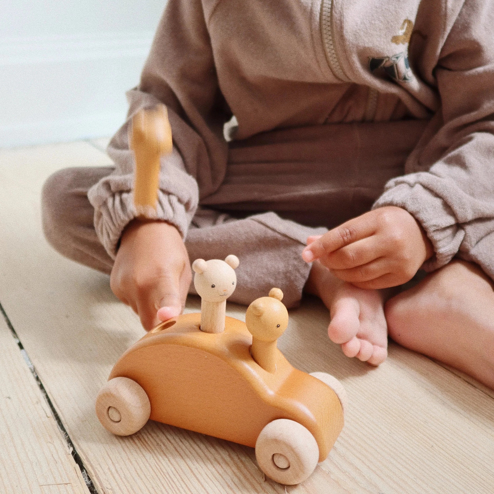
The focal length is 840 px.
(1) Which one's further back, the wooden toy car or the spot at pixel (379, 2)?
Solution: the spot at pixel (379, 2)
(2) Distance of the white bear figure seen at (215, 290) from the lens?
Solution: 58.4 cm
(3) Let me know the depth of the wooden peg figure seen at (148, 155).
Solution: 58.5 cm
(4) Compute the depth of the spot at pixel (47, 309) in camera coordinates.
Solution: 82.1 cm
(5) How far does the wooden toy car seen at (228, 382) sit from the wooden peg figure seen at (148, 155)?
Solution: 17.2 cm
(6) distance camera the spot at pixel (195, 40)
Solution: 89.5 cm
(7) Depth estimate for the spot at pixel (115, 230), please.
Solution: 77.5 cm
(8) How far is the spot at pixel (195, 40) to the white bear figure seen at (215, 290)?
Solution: 40.0 cm
